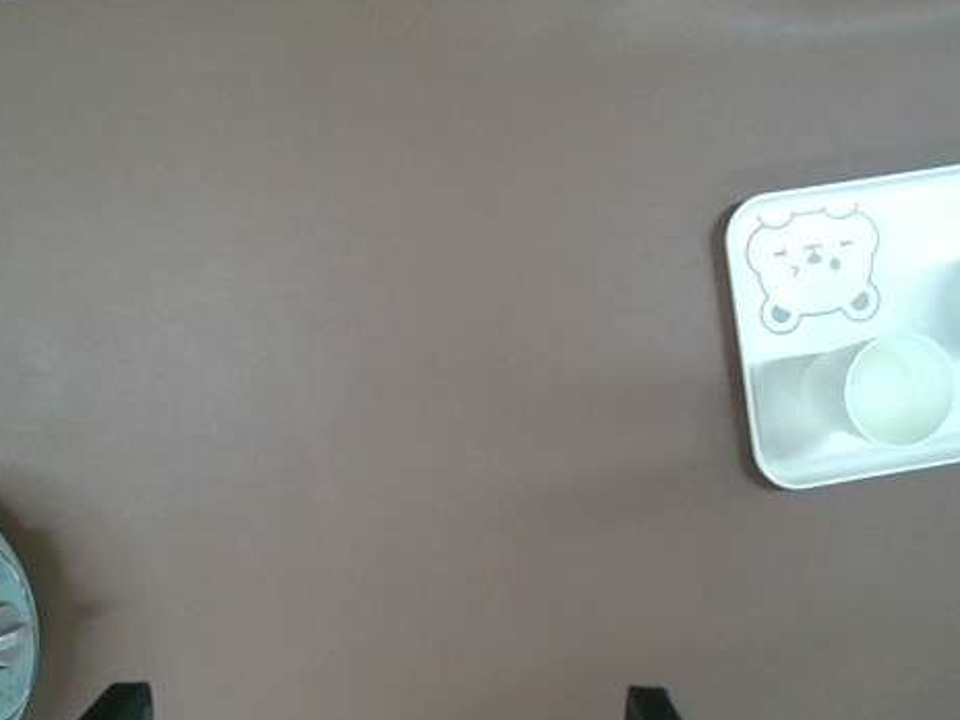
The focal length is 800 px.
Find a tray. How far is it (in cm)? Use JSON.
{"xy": [917, 243], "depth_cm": 60.3}
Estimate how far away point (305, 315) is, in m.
0.59
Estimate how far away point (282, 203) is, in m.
0.58
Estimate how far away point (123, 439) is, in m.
0.59
